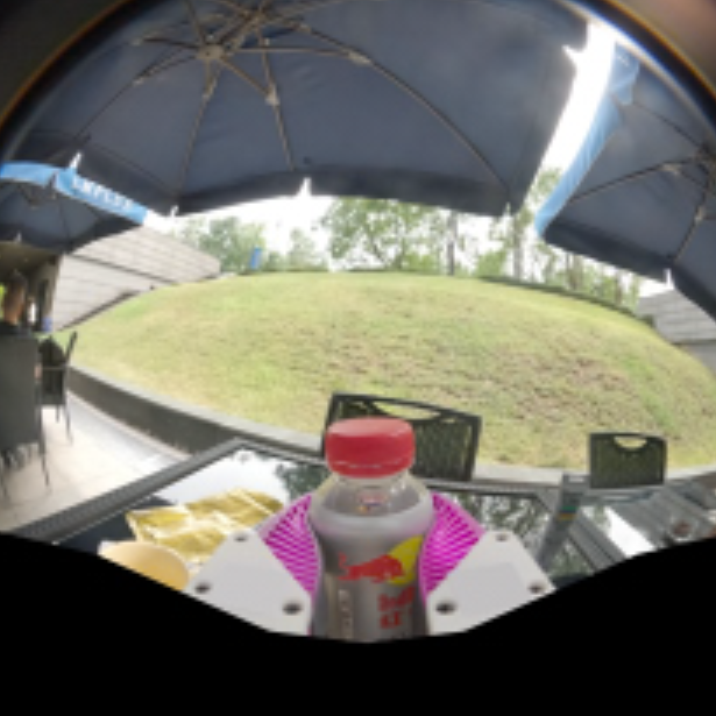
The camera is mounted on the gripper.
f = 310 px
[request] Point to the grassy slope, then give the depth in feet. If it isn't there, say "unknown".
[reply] (361, 326), 13.6 feet
